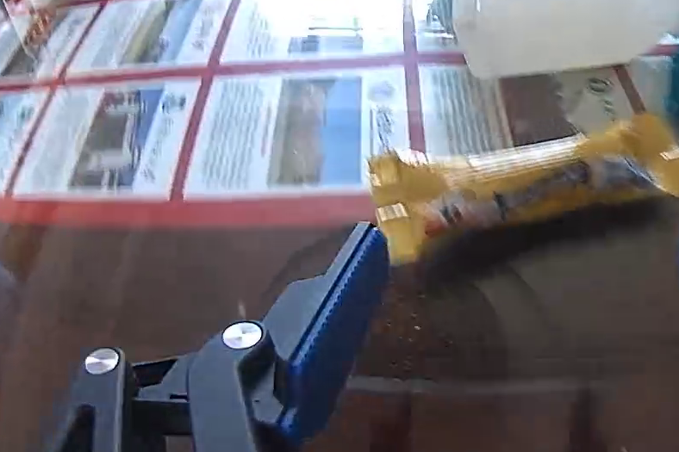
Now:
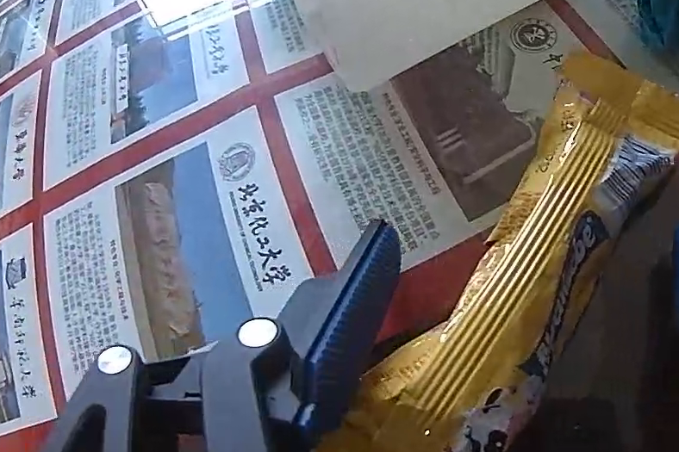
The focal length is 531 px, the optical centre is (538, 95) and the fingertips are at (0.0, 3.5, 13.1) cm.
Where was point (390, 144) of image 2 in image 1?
[486, 115]
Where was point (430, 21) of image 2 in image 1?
[535, 53]
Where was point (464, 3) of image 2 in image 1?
[559, 49]
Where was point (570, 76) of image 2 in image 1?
[615, 117]
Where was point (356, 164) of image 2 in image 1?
[460, 119]
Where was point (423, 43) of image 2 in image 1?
[527, 65]
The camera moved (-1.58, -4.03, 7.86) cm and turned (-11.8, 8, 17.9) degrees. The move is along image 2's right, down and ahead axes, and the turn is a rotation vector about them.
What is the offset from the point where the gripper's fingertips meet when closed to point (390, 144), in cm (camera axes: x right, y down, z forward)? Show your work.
In image 1: (486, 115)
Lens distortion: small
With the camera's turn undone = (486, 115) rotated by (11.8, -8, -17.9) degrees = (401, 33)
Parallax in y = 33 - 144 = -111 px
Pixels from centre = 33 - 95 = -62 px
Depth = (focal length * move down - pixels from centre * move ahead) / parallax = (531 * (-4.03) - (-62) * 7.86) / (-111) = (-2139.93 - (-487.32)) / (-111) = -1652.61 / (-111) = 14.9 cm
Right of the camera = (x - centre x) * depth / focal length = (390 - 538) * 14.9 / 531 = -4.2 cm
Down from the camera = (y - centre y) * depth / focal length = (144 - 95) * 14.9 / 531 = 1.4 cm
Offset = (right, down, depth) - fingertips = (-4.2, 1.4, 14.9) - (0.0, 3.5, 13.1) = (-4.2, -2.1, 1.8) cm
Between the fingers? no
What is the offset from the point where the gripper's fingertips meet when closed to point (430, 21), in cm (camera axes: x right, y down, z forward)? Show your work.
In image 1: (535, 53)
Lens distortion: small
With the camera's turn undone = (535, 53) rotated by (11.8, -8, -17.9) degrees = (429, -45)
Parallax in y = -45 - 21 = -66 px
Pixels from centre = -45 - 95 = -140 px
Depth = (focal length * move down - pixels from centre * move ahead) / parallax = (531 * (-4.03) - (-140) * 7.86) / (-66) = (-2139.93 - (-1100.4)) / (-66) = -1039.53 / (-66) = 15.8 cm
Right of the camera = (x - centre x) * depth / focal length = (430 - 538) * 15.8 / 531 = -3.2 cm
Down from the camera = (y - centre y) * depth / focal length = (21 - 95) * 15.8 / 531 = -2.2 cm
Offset = (right, down, depth) - fingertips = (-3.2, -2.2, 15.8) - (0.0, 3.5, 13.1) = (-3.2, -5.7, 2.7) cm
Between the fingers? no
